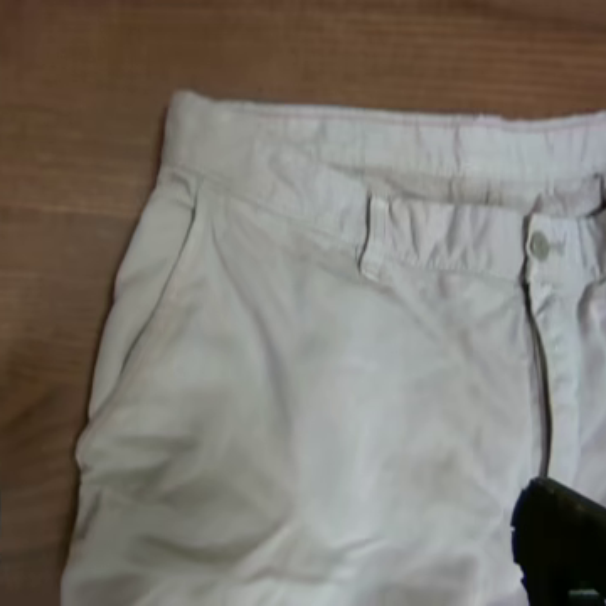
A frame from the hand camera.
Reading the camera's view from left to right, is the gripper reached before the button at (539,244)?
yes
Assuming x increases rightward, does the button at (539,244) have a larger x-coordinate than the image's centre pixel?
yes
